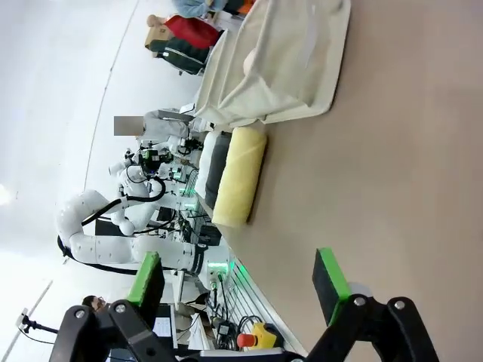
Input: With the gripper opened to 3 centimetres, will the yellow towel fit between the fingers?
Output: no
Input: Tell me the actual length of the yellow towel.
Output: I make the yellow towel about 21 centimetres.
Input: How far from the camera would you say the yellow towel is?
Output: That's 56 centimetres.
